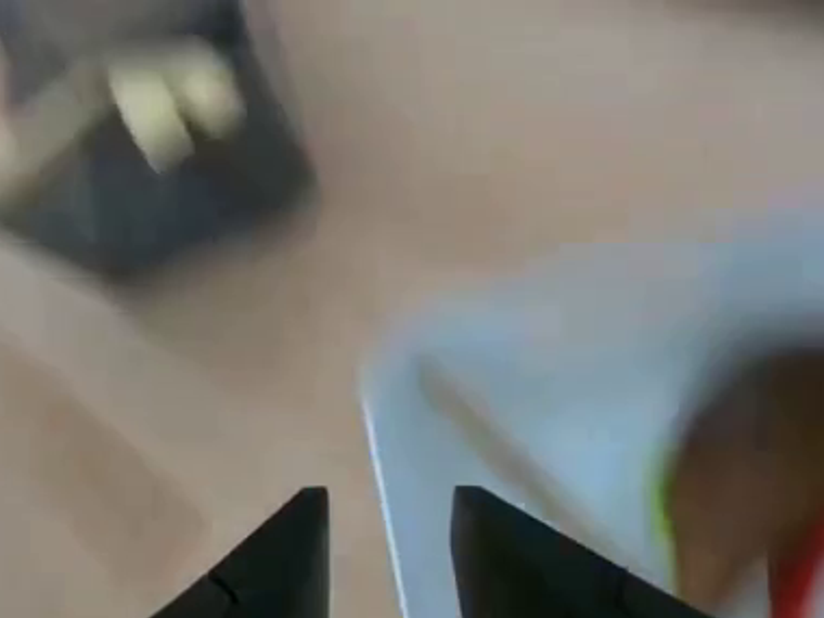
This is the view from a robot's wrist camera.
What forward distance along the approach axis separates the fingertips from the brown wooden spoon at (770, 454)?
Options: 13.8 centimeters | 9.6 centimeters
9.6 centimeters
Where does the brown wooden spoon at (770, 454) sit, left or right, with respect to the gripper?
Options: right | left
right
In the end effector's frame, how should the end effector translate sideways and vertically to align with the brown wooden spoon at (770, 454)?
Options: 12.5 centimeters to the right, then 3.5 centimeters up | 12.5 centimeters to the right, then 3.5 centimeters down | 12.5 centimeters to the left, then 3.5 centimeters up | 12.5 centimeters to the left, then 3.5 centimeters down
12.5 centimeters to the right, then 3.5 centimeters down
